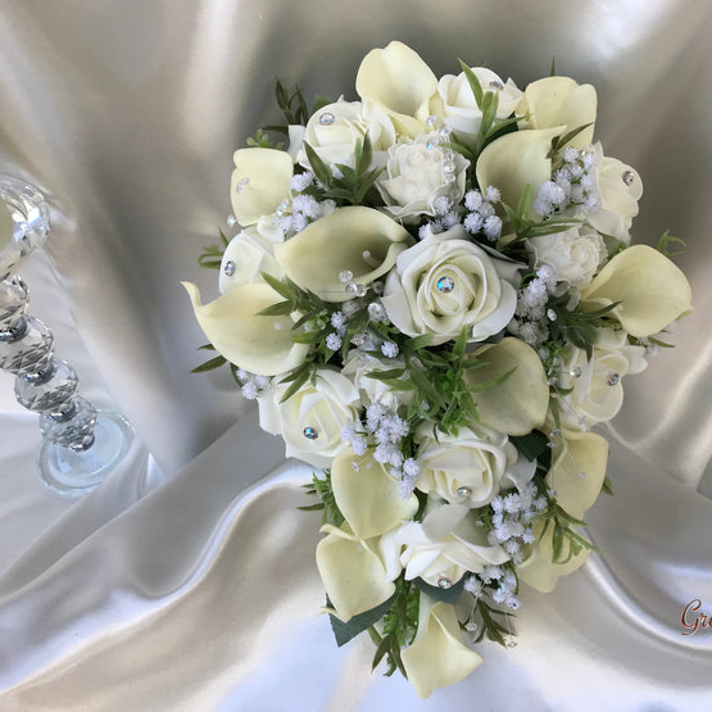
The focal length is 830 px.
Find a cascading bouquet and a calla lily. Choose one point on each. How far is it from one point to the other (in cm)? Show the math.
Cascading bouquet: pixel (438, 340), depth: about 42.7 cm
Calla lily: pixel (341, 250), depth: about 43.4 cm
Difference in the image plane: about 6.9 cm
Depth difference = 43.4 - 42.7 = 0.7 cm
Total distance = sqrt(difference in the image plane^2 + depth difference^2) = sqrt(6.9^2 + 0.7^2) = 6.9 cm
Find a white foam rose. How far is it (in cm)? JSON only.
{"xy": [450, 289], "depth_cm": 40.4}
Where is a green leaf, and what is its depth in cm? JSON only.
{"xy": [358, 621], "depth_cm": 51.7}
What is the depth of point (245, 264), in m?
0.465
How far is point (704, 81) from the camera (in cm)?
59.5
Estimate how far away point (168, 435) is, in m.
0.728
